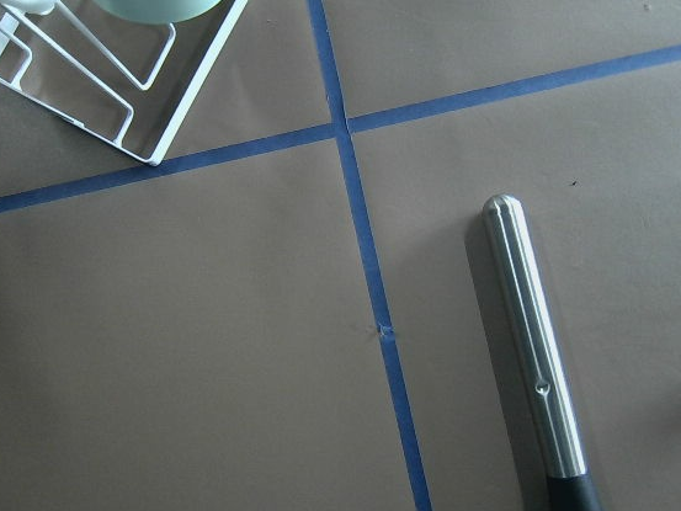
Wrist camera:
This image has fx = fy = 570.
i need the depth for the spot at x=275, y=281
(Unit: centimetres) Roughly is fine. about 37 cm
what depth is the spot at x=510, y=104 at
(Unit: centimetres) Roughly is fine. about 37 cm
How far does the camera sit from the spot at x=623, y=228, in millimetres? about 361 mm
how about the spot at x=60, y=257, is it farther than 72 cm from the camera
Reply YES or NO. NO
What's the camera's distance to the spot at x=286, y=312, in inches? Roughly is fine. about 14 in
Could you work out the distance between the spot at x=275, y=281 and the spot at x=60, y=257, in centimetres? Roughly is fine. about 14 cm
